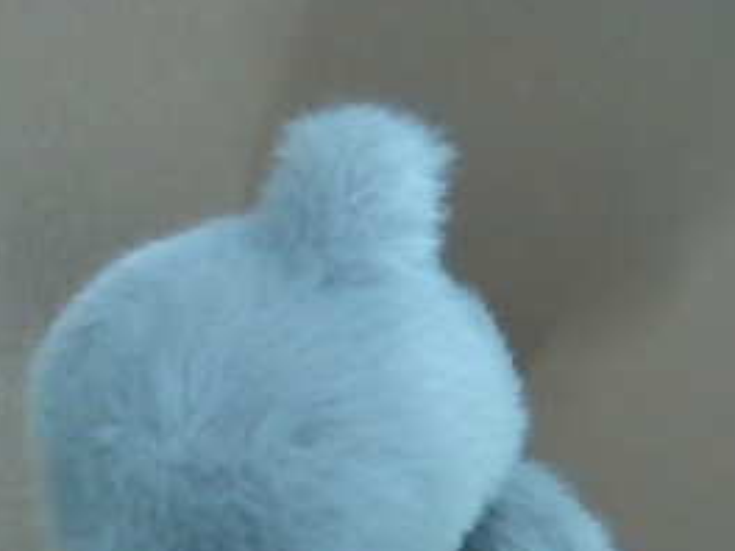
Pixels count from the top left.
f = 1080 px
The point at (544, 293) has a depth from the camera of 23 cm.
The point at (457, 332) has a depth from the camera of 15 cm.
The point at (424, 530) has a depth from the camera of 13 cm.
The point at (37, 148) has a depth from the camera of 22 cm.
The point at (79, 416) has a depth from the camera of 14 cm.
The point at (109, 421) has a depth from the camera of 14 cm.
